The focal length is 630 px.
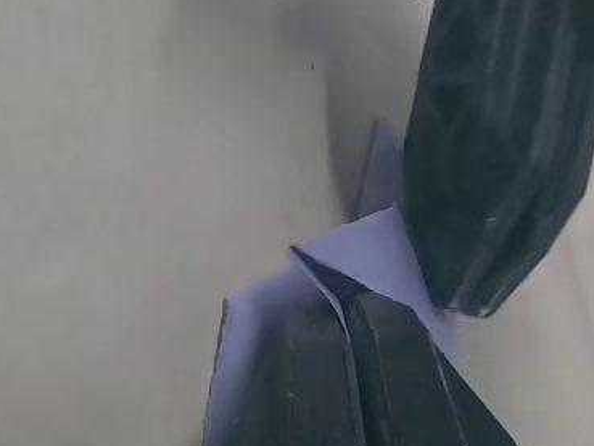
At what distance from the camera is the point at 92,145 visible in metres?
0.098

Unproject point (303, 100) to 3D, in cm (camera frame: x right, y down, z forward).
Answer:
(0.2, -2.8, 14.4)

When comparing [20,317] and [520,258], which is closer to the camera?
[20,317]

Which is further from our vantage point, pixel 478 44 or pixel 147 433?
pixel 478 44

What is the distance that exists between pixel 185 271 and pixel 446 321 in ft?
0.182

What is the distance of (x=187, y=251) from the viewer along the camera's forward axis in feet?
0.329

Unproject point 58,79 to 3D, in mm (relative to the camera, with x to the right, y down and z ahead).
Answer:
(-38, -23, 100)

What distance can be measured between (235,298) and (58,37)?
52 millimetres

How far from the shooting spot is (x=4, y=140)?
0.089m

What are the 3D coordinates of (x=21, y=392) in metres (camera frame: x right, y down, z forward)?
(-0.033, 0.020, 0.075)

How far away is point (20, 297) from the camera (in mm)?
80

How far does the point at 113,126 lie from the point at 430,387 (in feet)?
0.215

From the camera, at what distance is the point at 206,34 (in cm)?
13.1

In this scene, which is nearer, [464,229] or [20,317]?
[20,317]

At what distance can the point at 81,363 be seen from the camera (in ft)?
0.266

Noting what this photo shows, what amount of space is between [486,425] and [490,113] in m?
0.060

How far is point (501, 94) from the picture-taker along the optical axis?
10.8 centimetres

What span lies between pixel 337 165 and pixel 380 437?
0.085 meters

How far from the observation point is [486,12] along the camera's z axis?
4.37 inches

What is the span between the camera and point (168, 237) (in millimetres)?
99
